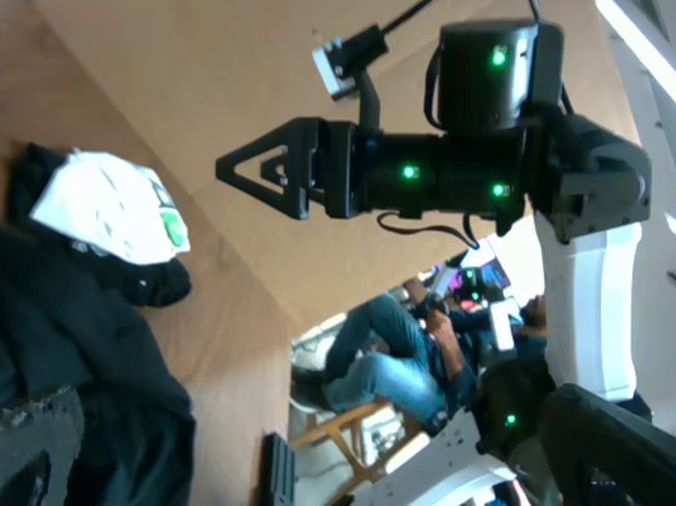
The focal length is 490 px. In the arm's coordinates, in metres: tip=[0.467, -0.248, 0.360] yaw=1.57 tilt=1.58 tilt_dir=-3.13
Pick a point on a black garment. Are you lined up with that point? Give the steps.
Black garment: at (0, 325)
Spot straight below the gripper: left of the image
Error right in the image ≈ -0.007 m, ignoring height (the point only appears right of the landing spot because of the viewpoint)
Error up in the image ≈ 0.259 m
Image right, in the arm's axes = (cos(yaw), sin(yaw)) = (cos(1.57), sin(1.57)) = (0.001, 1.000)
Image up, in the arm's axes = (-sin(yaw), cos(yaw)) = (-1.000, 0.001)
Move = error right × image right + error up × image up = -0.007 × (0.001, 1.000) + 0.259 × (-1.000, 0.001) = (-0.259, -0.007) m
Goal = tip + move = (0.467, -0.248) + (-0.259, -0.007) = (0.208, -0.255) m
Distance to move = √((-0.259)² + (-0.007)²) = 0.259 m
Lined up (within 0.02 m)? 0.259 ≥ 0.02, so no
